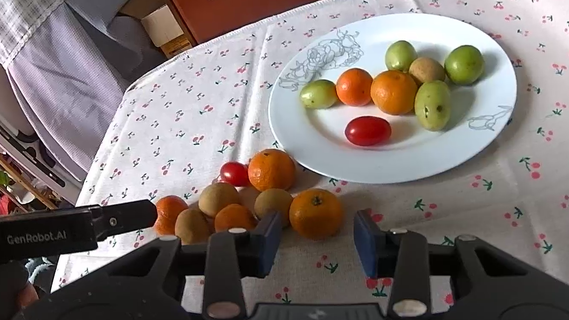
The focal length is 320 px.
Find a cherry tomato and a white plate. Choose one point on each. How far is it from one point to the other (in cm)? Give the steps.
Cherry tomato: at (366, 130), depth ≈ 21.1 cm
White plate: at (416, 153), depth ≈ 19.7 cm
Offset across the image ≈ 3.4 cm
Depth offset = 21.1 - 19.7 = 1.4 cm
Total distance = √(offset across the image² + depth offset²) = √(3.4² + 1.4²) = 3.7 cm
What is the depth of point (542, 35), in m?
0.244
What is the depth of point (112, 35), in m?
0.495
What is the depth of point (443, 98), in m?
0.196
